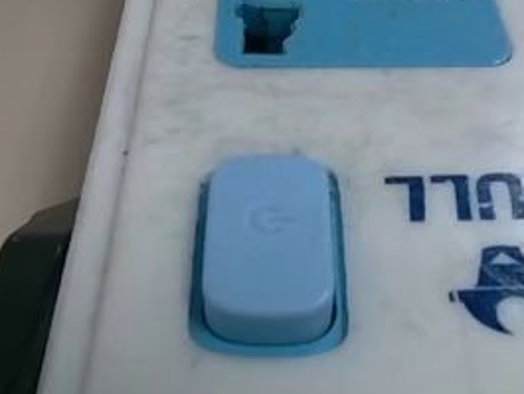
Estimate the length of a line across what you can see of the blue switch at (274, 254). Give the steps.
True size ≈ 1.2 cm
Opposite edges: (196, 254), (339, 254)
Size in the image = 339 - 196 = 143 px
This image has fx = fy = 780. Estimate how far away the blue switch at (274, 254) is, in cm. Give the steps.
Distance from the camera = focal length · true size / size in the image = 780 · 1.2 / 143 = 6.5 cm
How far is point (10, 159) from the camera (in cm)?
12.2
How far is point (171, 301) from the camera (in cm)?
6.4
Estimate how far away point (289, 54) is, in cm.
8.5
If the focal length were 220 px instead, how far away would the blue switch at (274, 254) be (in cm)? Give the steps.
Distance from the camera = focal length · true size / size in the image = 220 · 1.2 / 143 = 1.8 cm
